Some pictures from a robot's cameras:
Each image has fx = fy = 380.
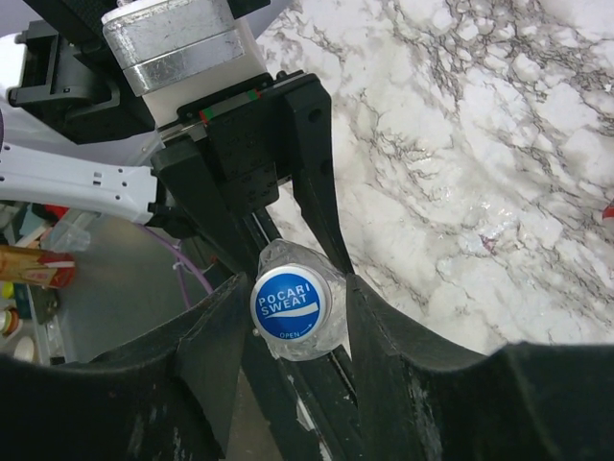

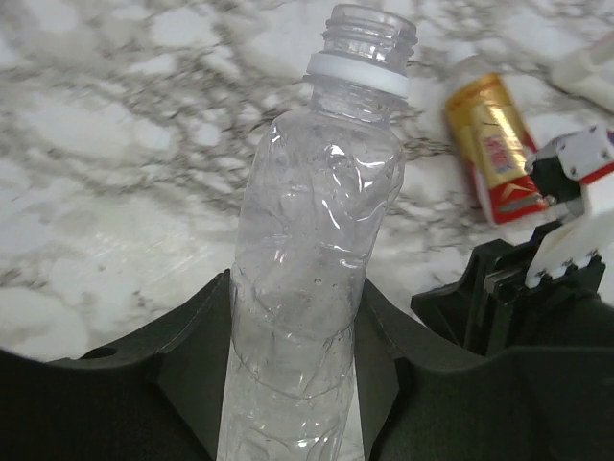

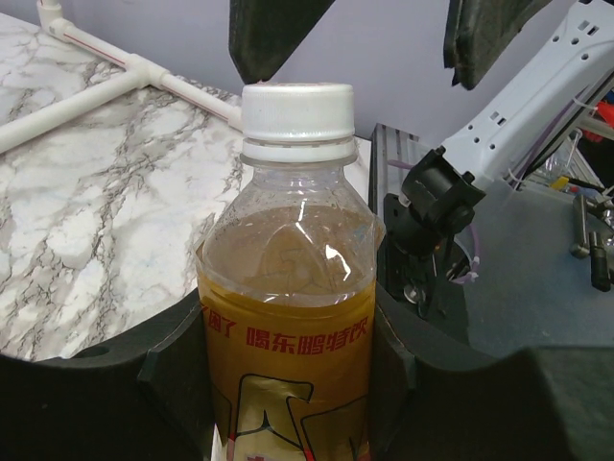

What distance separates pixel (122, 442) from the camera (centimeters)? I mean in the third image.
The z-distance from the camera to pixel (122, 442) is 6.4 cm.

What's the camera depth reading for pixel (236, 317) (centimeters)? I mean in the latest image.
Pixel (236, 317) sits 9.3 cm from the camera.

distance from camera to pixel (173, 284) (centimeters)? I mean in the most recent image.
From where the picture was taken, pixel (173, 284) is about 40.3 cm away.

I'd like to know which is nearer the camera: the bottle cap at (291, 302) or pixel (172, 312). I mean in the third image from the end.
Weighing the bottle cap at (291, 302) against pixel (172, 312) for camera distance, the nearer is the bottle cap at (291, 302).

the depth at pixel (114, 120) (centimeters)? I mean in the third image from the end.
From where the picture was taken, pixel (114, 120) is about 25.0 cm away.

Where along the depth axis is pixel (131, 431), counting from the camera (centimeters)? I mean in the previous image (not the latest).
The camera sees pixel (131, 431) at a depth of 6.1 cm.

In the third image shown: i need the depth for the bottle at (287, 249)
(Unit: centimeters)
The estimated depth of the bottle at (287, 249) from the camera is 9.2 cm.

